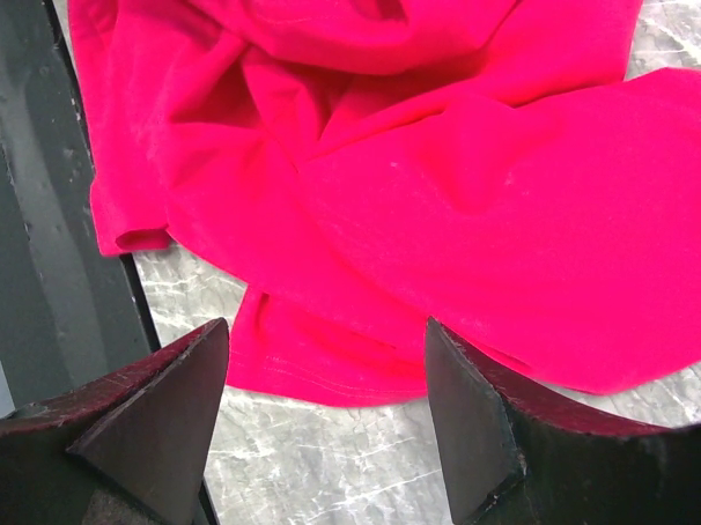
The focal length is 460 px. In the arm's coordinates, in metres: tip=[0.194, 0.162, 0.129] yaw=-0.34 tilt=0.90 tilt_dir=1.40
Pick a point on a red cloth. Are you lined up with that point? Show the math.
Red cloth: pixel (391, 162)
Where the gripper would land if lowered vertically: (369, 310)
Offset right in the picture ≈ 0.014 m
Offset up in the picture ≈ 0.073 m
Picture right, in the arm's axes = (cos(yaw), sin(yaw)) = (cos(-0.34), sin(-0.34)) = (0.943, -0.333)
Picture up, in the arm's axes = (-sin(yaw), cos(yaw)) = (0.333, 0.943)
Move = offset right · picture right + offset up · picture up = 0.014 · (0.943, -0.333) + 0.073 · (0.333, 0.943) = (0.038, 0.064) m
New position = tip + move = (0.194, 0.162) + (0.038, 0.064) = (0.232, 0.226) m
Length of the move = √(0.038² + 0.064²) = 0.074 m
Lined up (within 0.02 m)? 0.074 ≥ 0.02, so no
